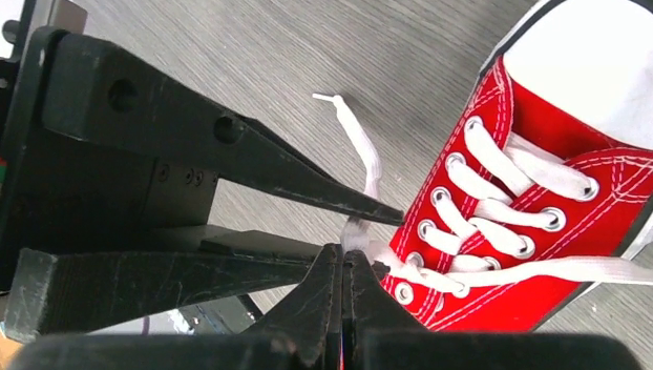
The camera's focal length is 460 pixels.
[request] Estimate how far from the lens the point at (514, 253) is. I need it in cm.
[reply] 17.3 centimeters
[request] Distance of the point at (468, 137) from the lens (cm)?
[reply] 17.9 centimeters
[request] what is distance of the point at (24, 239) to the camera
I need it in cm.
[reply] 10.8 centimeters
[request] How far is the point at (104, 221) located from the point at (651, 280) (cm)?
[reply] 18.5 centimeters
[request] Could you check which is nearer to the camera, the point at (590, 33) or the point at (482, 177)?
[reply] the point at (590, 33)
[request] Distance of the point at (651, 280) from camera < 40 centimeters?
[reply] yep
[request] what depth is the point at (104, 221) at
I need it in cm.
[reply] 13.2 centimeters
